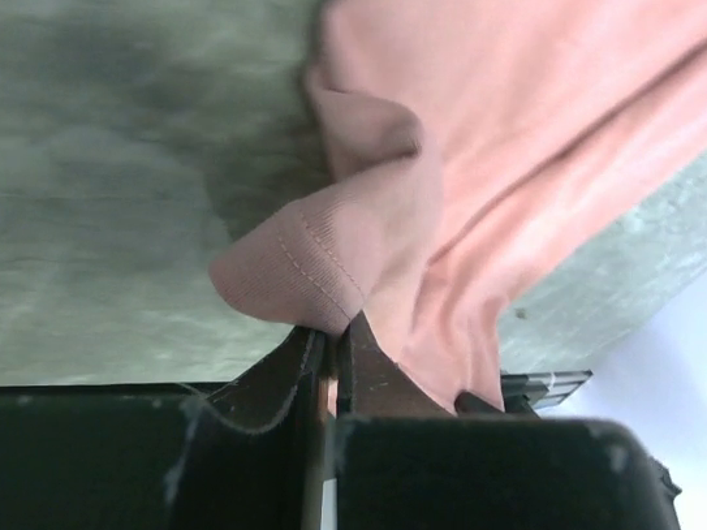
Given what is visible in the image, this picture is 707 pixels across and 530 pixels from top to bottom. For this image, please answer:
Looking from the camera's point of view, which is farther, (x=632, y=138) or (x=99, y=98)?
(x=632, y=138)

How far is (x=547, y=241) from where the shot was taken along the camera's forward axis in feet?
0.889

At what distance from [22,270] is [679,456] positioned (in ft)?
2.586

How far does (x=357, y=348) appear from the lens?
10.6 centimetres

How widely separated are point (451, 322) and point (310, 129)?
14.3cm

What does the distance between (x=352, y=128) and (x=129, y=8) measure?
2.39 inches

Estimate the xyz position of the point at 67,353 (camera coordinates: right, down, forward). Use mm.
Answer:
(-90, 28, 161)

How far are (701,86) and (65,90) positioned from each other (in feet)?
0.850

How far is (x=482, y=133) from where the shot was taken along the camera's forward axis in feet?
0.583

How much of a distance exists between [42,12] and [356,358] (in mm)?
88

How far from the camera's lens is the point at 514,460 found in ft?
0.104

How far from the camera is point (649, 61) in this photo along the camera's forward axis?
0.207 metres

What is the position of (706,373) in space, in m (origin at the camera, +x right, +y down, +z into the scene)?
(0.464, 0.142, 0.661)

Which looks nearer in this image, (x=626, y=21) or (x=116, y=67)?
(x=116, y=67)

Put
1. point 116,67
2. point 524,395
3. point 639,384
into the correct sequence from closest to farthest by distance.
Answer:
point 116,67 → point 524,395 → point 639,384

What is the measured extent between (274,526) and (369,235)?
0.074 m

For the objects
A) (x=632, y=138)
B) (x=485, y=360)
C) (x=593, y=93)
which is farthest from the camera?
(x=485, y=360)

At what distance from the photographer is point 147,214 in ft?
0.454

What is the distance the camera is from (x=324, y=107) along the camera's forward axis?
5.37 inches

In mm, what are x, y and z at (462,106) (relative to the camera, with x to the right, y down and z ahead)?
(35, -51, 163)

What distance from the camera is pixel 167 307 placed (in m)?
0.170

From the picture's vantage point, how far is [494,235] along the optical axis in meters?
0.234

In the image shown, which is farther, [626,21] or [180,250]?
[626,21]
